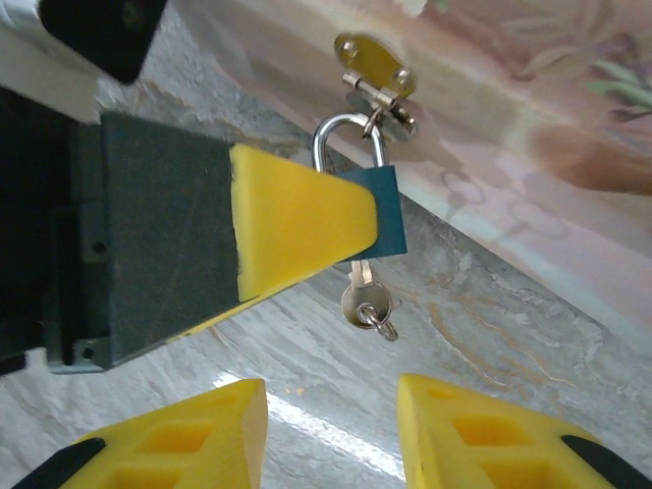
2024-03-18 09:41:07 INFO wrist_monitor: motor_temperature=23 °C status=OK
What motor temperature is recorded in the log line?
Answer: The recorded motor temperature is 23 °C.
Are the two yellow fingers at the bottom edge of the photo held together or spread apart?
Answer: The two yellow fingers are spread apart.
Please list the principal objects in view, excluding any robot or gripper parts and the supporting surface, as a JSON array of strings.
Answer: ["padlock", "key", "key ring", "metal hasp", "pink floral-patterned object"]
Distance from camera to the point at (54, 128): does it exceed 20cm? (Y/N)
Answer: N
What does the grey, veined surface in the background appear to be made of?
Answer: It appears to be made of marble or a marble-patterned material.
